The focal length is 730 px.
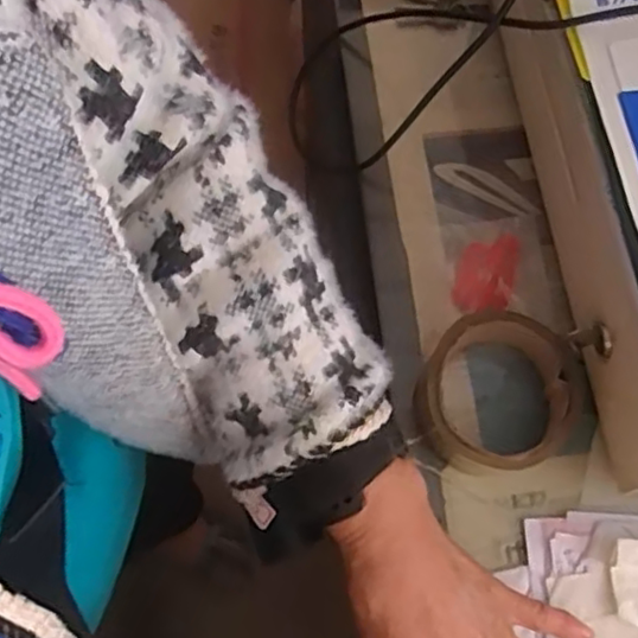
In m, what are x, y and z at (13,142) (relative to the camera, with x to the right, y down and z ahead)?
(-0.091, -0.053, 0.218)

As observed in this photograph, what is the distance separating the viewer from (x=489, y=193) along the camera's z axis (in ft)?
1.673

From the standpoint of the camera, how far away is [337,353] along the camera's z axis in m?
0.346

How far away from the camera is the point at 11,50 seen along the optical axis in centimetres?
21.0

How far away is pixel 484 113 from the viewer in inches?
21.32

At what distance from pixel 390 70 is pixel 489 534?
1.165 feet

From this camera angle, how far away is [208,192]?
0.319 metres

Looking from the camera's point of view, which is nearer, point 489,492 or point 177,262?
point 177,262

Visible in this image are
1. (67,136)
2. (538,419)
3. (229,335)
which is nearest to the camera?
(67,136)

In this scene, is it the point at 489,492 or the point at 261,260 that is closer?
the point at 261,260

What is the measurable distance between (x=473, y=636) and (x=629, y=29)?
32.8 cm

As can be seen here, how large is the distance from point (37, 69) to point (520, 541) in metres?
0.361

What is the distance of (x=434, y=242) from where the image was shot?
487 millimetres

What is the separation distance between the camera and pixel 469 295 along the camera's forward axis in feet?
1.571

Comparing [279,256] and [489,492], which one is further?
[489,492]

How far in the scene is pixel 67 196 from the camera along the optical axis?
0.791ft

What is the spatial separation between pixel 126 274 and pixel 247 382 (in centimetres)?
8.7

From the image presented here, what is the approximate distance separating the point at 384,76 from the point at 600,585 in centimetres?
39.3

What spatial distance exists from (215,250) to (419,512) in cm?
16.3

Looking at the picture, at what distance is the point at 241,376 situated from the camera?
0.343 meters

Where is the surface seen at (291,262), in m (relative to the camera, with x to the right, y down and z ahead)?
(-0.013, -0.027, 0.337)

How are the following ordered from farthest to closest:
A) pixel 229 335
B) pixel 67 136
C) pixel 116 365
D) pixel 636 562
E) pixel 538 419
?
pixel 538 419, pixel 636 562, pixel 229 335, pixel 116 365, pixel 67 136

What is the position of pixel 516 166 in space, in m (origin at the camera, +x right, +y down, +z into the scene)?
(0.144, -0.111, 0.516)
